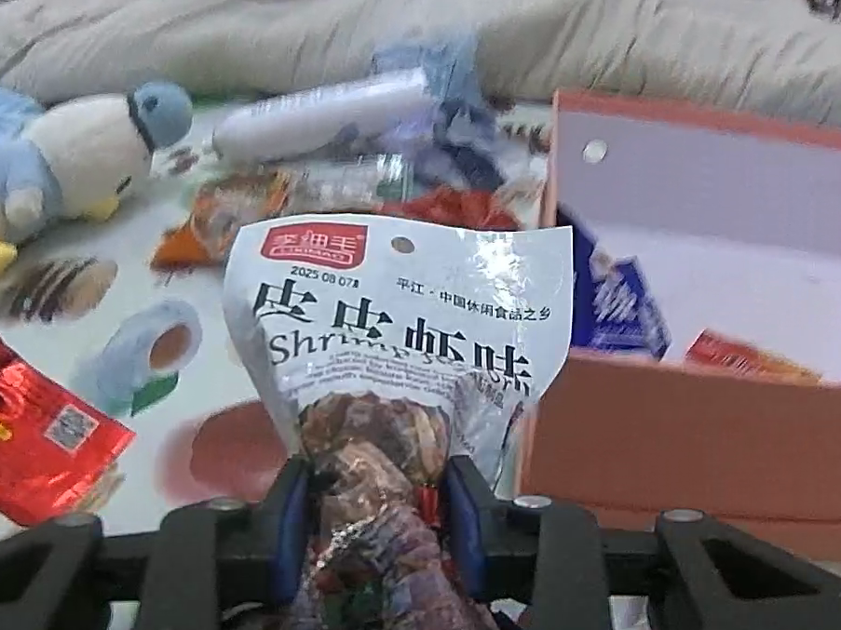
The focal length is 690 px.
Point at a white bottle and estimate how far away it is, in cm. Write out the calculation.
Location: (286, 127)
Edge pixels: (212, 143), (430, 95)
Size in the image = sqrt((430 - 212)**2 + (143 - 95)**2) = 223 px
Physical size ~ 22.2 cm
Distance = focal length * physical size / size in the image = 690 * 22.2 / 223 = 68.7 cm
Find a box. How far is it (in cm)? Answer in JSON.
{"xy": [793, 239], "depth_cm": 53.6}
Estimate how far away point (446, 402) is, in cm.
15.7
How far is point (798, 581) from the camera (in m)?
0.066
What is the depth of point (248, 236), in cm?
20.5
